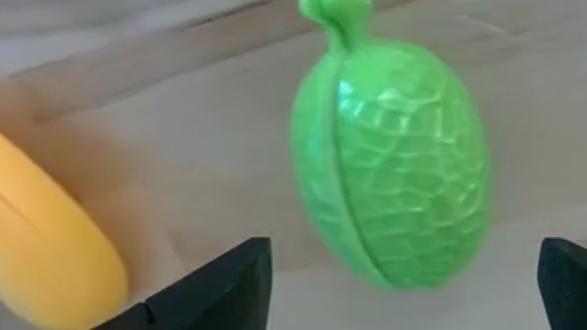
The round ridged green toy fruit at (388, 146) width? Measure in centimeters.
5.1cm

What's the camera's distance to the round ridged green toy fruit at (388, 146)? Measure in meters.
0.127m

